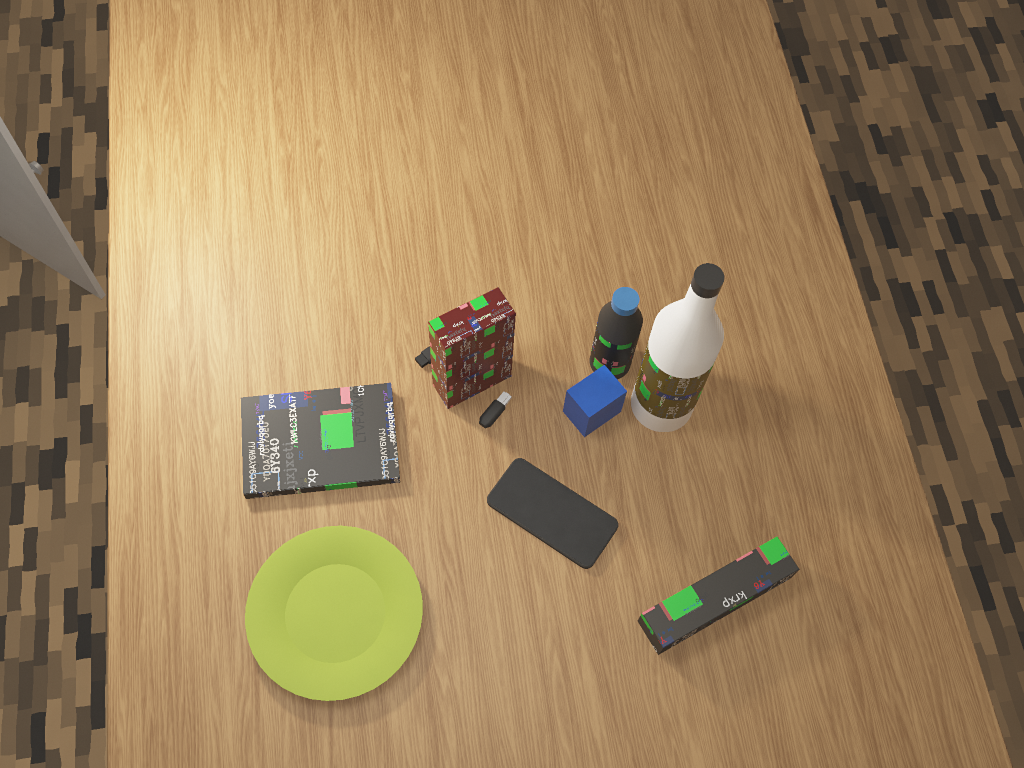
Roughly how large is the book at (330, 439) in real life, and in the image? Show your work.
Real span ≈ 17.7 cm
Opposite edges: (242, 448), (395, 433)
Span in pixels = √((395 − 242)² + (448 − 433)²) = 154 px
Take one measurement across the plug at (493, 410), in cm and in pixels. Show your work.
Real span ≈ 4.9 cm
Opposite edges: (482, 425), (508, 394)
Span in pixels = √((508 − 482)² + (425 − 394)²) = 40 px
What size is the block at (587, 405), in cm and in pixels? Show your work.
Real span ≈ 7.4 cm
Opposite edges: (569, 418), (620, 383)
Span in pixels = √((620 − 569)² + (418 − 383)²) = 62 px
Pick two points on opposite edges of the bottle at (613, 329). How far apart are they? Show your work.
Real span ≈ 4.9 cm
Opposite edges: (597, 325), (638, 337)
Span in pixels = √((638 − 597)² + (337 − 325)²) = 43 px
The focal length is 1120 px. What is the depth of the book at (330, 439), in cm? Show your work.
Distance = focal length × real span / span in pixels = 1120 × 17.7 / 154 = 128.7 cm
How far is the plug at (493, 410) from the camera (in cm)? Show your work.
Distance = focal length × real span / span in pixels = 1120 × 4.9 / 40 = 137.2 cm
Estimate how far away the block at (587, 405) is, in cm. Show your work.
Distance = focal length × real span / span in pixels = 1120 × 7.4 / 62 = 133.7 cm
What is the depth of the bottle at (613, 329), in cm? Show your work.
Distance = focal length × real span / span in pixels = 1120 × 4.9 / 43 = 127.6 cm
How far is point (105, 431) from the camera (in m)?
2.34
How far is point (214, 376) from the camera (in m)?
1.36
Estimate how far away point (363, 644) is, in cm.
122.5
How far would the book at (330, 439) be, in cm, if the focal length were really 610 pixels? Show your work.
Distance = focal length × real span / span in pixels = 610 × 17.7 / 154 = 70.1 cm
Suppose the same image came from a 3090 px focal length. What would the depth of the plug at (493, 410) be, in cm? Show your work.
Distance = focal length × real span / span in pixels = 3090 × 4.9 / 40 = 378.5 cm
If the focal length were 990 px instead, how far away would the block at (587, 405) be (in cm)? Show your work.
Distance = focal length × real span / span in pixels = 990 × 7.4 / 62 = 118.2 cm
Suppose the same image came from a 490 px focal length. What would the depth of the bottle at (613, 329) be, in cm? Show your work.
Distance = focal length × real span / span in pixels = 490 × 4.9 / 43 = 55.8 cm
